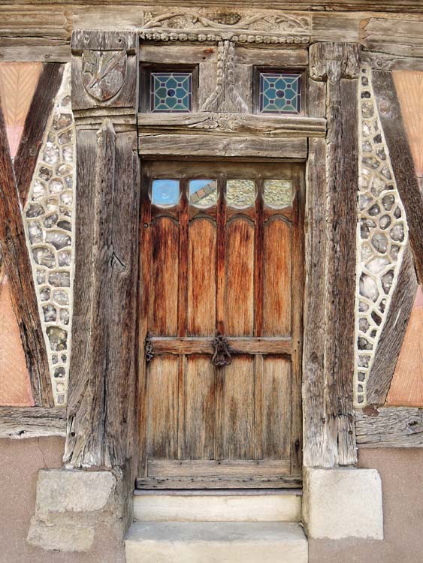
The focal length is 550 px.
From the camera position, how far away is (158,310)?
345 centimetres

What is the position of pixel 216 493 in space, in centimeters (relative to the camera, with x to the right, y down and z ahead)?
(3, 130, 334)

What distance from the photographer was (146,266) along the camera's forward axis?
3443mm

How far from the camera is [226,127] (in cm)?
329

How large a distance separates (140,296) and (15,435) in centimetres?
109

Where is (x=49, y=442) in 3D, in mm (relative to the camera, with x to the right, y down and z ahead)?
(-949, 942, 3195)

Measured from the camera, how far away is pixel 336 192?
3293mm

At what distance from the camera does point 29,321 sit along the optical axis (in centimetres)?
324

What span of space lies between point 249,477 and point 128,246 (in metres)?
1.61

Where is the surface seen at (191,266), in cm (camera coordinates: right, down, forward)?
(-12, -10, 345)

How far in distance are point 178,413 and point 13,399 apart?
3.26ft

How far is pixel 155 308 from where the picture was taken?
3447 mm

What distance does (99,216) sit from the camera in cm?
323

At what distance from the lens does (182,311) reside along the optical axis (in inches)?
135

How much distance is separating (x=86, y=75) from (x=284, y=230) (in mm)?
1531

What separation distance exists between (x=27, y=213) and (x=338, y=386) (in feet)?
6.98

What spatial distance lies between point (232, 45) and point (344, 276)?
61.4 inches

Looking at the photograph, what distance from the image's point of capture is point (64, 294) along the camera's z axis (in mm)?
3266
